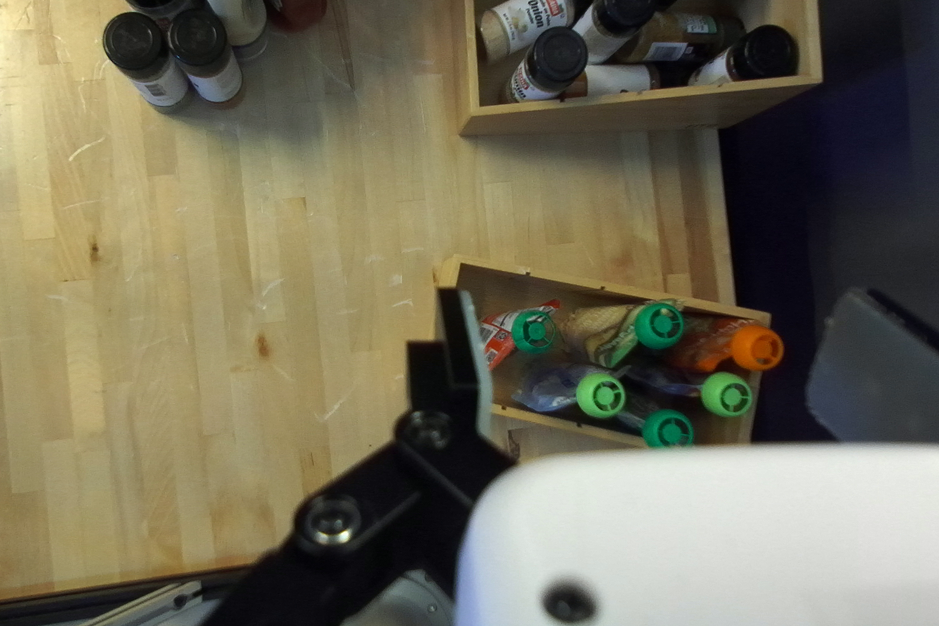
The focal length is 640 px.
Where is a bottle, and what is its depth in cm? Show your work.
Pixel: (132, 43)
Endpoints: (127, 77), (168, 49)
Apparent size = √((168 - 127)² + (77 - 49)²) = 50 px
True size ≈ 3.7 cm
Distance = focal length · true size / apparent size = 640 · 3.7 / 50 = 47.4 cm
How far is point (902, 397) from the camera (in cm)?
12.9
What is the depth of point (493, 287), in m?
0.60
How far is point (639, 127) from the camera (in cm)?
61.1
